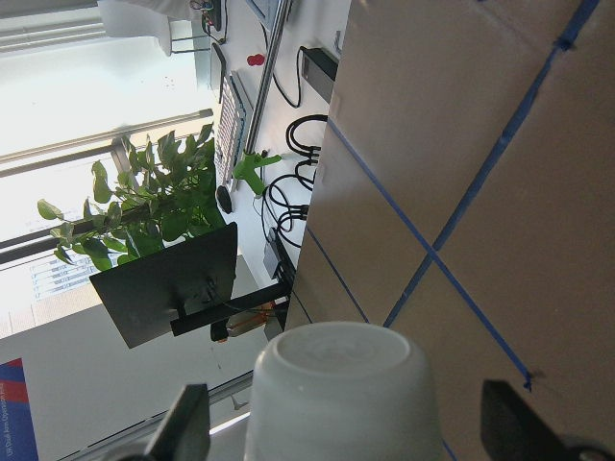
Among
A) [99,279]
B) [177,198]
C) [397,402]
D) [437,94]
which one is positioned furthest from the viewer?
[177,198]

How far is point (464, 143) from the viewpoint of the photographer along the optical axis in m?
0.405

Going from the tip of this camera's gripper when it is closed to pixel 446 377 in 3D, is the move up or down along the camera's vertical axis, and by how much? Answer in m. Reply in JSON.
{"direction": "down", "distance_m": 0.126}

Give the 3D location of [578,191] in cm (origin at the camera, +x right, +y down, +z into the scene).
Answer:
(19.4, -2.8, 32.2)

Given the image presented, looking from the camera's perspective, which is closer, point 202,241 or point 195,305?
point 202,241

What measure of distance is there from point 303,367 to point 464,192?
334mm

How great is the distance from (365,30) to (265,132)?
57.4cm

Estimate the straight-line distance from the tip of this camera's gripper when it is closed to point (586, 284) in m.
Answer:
0.270

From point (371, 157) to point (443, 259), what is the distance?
152 millimetres

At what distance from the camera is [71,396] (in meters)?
2.255

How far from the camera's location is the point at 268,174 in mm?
1103

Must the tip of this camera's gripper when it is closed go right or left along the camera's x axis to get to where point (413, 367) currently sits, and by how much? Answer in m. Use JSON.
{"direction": "right", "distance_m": 0.021}

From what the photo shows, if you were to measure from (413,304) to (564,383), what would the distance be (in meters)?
0.205

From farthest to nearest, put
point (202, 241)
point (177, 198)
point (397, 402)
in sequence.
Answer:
1. point (177, 198)
2. point (202, 241)
3. point (397, 402)

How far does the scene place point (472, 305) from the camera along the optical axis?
0.466 metres

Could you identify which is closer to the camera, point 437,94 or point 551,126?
point 551,126

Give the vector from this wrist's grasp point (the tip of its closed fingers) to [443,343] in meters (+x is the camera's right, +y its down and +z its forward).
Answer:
(0.149, 0.078, 0.377)

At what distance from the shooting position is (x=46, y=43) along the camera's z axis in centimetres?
299.4

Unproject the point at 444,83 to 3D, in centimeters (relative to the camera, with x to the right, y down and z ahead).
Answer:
(12.2, -13.3, 40.3)

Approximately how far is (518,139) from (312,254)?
506 mm

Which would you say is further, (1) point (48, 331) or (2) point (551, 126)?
(1) point (48, 331)

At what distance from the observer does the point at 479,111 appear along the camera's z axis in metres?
0.378

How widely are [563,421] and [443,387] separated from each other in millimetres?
177

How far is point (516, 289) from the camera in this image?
406 mm

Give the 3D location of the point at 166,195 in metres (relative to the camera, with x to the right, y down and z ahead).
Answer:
(-0.937, -0.231, 2.935)

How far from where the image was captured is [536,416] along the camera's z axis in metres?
0.121

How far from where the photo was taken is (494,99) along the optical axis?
14.24 inches
